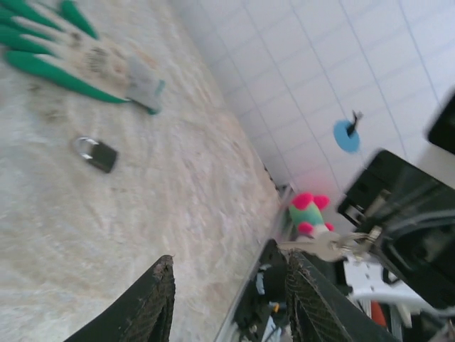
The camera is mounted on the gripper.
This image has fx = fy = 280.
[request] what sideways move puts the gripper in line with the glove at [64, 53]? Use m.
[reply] 0.194 to the left
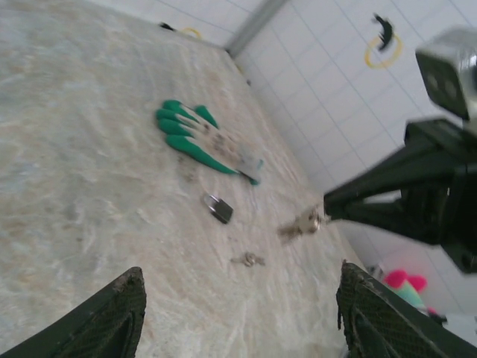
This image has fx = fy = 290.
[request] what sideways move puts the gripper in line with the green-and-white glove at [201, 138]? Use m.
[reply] 0.063 to the left
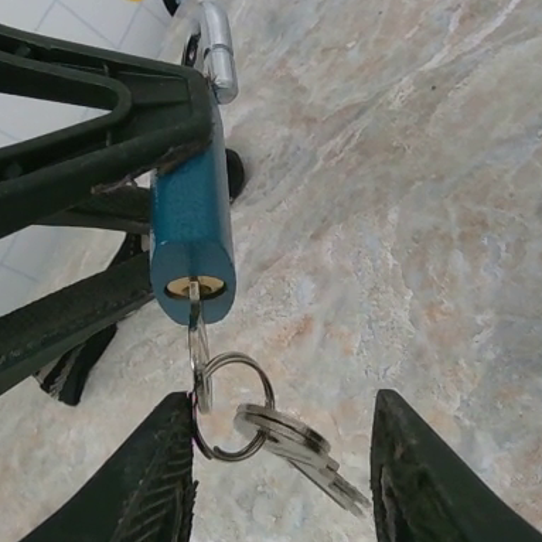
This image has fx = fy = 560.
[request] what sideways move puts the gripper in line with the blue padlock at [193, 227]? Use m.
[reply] 0.014 to the left
